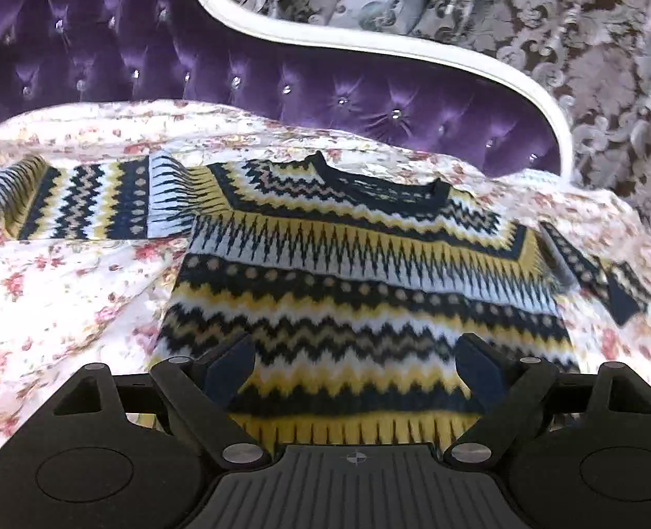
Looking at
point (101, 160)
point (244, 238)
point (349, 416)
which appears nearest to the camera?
point (349, 416)

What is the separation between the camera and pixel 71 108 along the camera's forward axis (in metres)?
0.477

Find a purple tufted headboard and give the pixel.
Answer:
(101, 24)

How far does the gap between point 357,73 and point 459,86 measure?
0.179 meters

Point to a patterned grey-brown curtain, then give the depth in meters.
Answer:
(620, 34), 0.456 meters

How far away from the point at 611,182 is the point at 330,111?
0.651 metres

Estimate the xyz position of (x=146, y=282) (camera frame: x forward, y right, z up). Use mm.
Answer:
(298, -149, -16)

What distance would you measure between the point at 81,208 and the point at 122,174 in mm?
68

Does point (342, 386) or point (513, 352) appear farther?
point (513, 352)

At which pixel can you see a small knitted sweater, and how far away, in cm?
(360, 268), 35.4 cm

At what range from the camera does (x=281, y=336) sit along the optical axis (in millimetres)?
274

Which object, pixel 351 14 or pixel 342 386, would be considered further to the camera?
pixel 351 14

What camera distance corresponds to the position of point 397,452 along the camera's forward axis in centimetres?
6.2

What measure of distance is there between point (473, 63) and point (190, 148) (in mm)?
492

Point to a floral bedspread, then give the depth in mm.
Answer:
(49, 309), 261 mm

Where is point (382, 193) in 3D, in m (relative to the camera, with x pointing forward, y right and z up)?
(0.479, 0.072, 0.089)

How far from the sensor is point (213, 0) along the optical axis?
544 mm

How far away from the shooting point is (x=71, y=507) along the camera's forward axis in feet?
0.138

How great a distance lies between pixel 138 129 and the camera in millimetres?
470

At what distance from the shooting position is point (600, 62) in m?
0.515

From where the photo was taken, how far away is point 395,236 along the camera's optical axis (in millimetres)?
408
